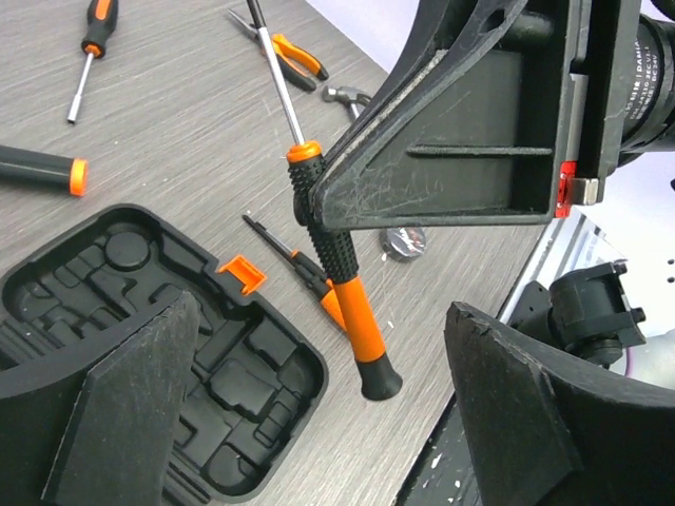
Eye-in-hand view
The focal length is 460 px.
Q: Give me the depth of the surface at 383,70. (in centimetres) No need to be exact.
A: around 72 cm
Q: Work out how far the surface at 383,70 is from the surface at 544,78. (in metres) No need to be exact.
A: around 0.62 m
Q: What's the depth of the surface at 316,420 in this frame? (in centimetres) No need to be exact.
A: around 41 cm
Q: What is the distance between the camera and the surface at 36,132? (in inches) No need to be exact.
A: around 17 in
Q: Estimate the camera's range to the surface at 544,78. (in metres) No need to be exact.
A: around 0.15 m
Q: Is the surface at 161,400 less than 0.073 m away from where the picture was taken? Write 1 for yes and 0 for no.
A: 0
